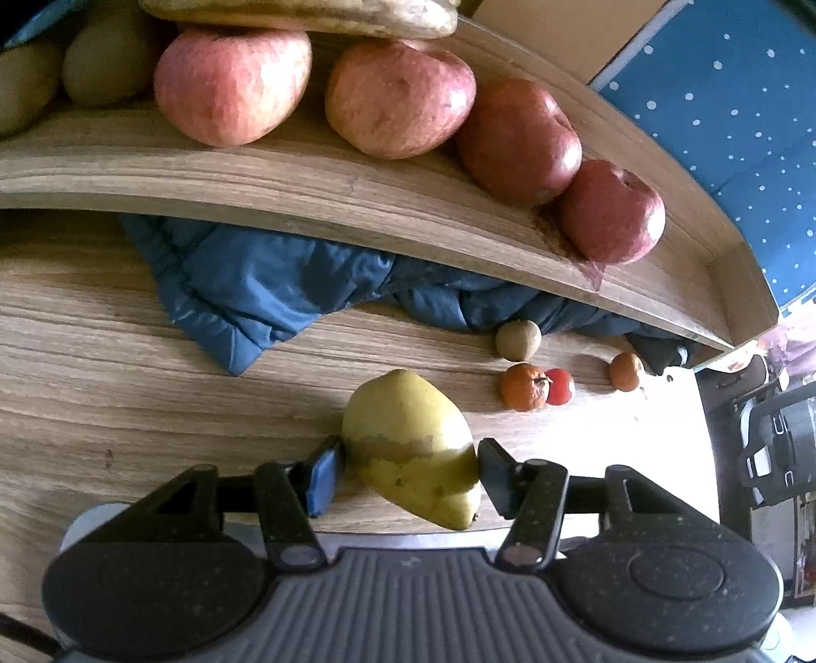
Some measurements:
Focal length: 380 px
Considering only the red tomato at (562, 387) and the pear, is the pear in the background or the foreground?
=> the foreground
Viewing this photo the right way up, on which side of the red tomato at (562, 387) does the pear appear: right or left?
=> left
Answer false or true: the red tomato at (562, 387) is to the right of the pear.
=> true
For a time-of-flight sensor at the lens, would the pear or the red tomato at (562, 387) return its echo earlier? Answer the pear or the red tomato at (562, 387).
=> the pear
